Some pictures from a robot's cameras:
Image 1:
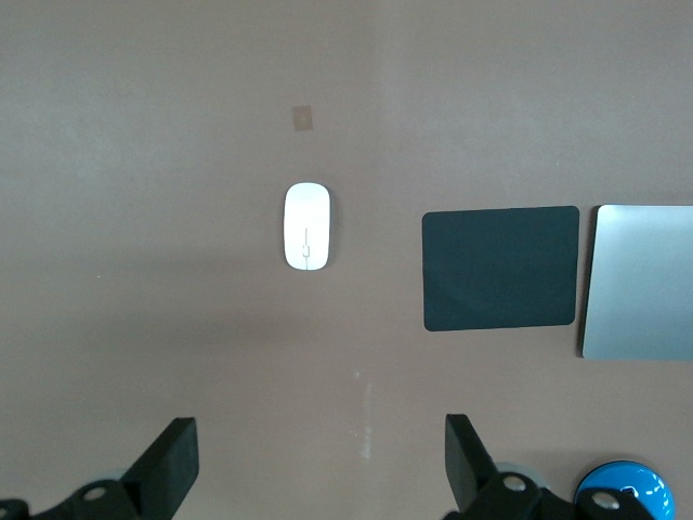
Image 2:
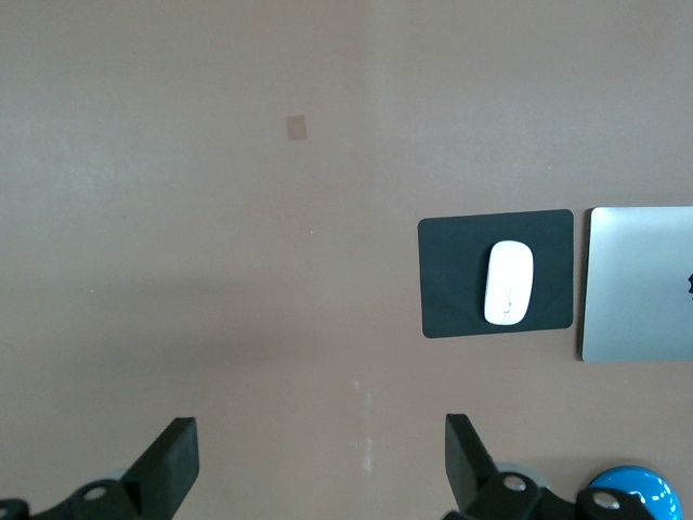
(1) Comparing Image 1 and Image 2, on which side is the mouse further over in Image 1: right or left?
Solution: left
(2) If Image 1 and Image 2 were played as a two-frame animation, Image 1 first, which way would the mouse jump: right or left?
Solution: right
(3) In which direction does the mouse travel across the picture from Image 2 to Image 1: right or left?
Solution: left
